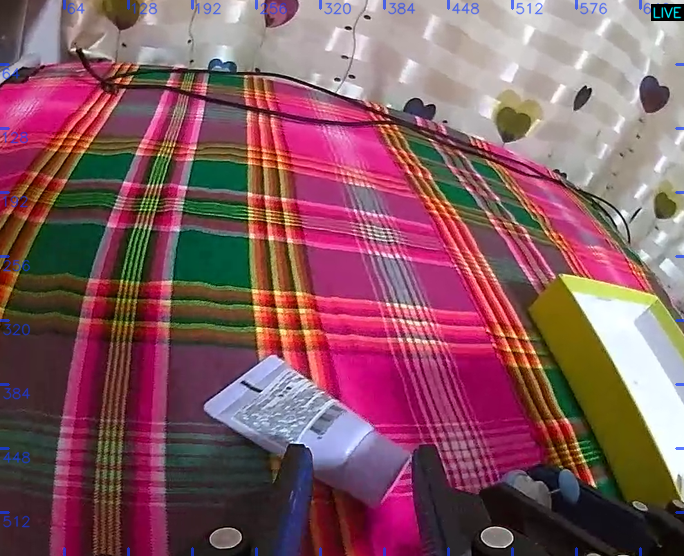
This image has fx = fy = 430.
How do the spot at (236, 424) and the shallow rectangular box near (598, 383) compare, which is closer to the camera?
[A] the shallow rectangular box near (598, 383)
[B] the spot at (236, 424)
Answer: B
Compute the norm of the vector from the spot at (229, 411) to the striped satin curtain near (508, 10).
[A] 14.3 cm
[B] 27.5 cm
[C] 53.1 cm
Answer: C
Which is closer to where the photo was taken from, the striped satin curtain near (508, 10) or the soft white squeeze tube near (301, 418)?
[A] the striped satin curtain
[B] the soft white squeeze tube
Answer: B
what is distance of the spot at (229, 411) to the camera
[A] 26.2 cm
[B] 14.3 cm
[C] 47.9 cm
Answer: B
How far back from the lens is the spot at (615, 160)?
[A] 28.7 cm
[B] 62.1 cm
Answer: B
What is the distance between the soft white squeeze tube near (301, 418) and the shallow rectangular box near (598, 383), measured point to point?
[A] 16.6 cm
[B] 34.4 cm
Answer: A
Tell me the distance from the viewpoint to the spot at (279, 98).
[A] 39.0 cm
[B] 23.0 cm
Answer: A
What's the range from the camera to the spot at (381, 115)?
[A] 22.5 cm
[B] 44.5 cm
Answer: B
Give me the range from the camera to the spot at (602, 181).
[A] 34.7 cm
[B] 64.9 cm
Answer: B
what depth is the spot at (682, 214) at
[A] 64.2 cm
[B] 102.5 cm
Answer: A
